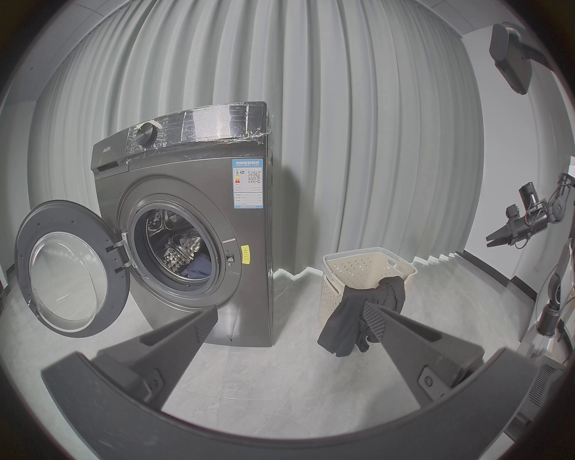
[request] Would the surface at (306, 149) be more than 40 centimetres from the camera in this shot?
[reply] yes
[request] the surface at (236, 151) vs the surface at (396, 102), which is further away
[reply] the surface at (396, 102)
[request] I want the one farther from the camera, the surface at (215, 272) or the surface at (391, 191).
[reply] the surface at (391, 191)
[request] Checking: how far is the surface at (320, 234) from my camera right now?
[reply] ~101.7 centimetres
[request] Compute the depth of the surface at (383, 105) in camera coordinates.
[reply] ~72.5 centimetres
